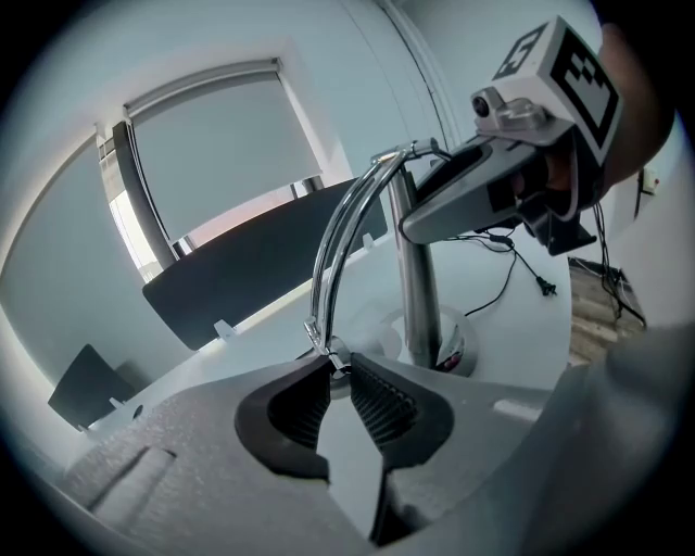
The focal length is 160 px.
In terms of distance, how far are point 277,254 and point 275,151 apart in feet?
1.617

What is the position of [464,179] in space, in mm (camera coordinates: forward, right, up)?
(77, 70, 58)

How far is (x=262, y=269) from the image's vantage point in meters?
0.432

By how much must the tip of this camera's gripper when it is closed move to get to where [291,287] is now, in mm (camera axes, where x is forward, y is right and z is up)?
(380, -176, 19)

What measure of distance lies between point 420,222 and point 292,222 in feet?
1.369

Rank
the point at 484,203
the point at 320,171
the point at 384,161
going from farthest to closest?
1. the point at 320,171
2. the point at 384,161
3. the point at 484,203

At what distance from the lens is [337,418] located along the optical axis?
0.576ft

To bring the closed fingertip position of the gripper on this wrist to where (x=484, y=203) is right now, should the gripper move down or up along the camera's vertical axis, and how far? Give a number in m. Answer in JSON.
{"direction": "up", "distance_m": 0.094}

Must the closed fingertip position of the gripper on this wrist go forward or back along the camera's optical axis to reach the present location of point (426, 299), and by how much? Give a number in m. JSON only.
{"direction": "forward", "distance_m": 0.022}

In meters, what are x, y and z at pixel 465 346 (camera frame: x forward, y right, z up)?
(0.170, 0.149, -0.089)

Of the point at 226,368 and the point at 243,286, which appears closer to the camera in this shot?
the point at 226,368

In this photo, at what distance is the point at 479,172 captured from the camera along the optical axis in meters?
0.069

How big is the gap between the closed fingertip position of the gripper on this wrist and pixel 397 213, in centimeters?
10.8

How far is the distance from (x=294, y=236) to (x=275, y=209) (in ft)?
0.309

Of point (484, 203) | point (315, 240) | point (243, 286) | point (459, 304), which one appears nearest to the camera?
point (484, 203)

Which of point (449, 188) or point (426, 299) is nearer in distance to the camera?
point (449, 188)

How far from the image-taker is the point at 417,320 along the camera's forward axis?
0.460 feet

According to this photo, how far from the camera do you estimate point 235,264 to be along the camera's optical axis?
1.277 ft

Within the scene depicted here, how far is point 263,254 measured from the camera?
1.391ft

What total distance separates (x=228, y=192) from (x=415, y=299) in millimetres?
721

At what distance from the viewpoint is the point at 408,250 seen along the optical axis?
0.125m

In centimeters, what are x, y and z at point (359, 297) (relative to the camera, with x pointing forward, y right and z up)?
(40.5, 3.4, -5.2)

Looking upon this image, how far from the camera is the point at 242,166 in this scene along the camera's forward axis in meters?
0.513

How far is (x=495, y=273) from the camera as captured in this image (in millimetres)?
282

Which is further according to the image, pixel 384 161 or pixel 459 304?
pixel 459 304

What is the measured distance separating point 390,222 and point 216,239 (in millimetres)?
690

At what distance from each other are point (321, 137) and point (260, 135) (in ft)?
0.863
